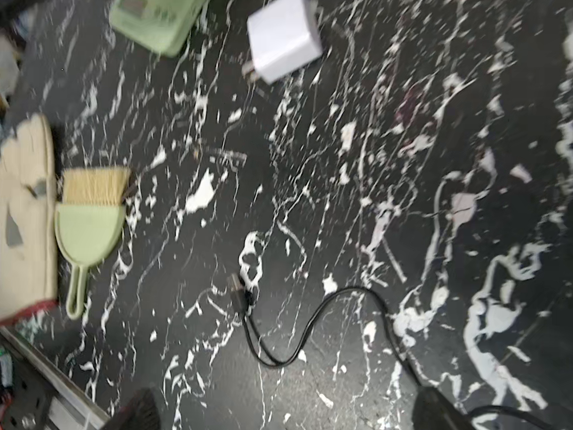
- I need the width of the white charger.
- 5.7 cm, roughly.
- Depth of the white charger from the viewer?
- I'd estimate 26.9 cm.
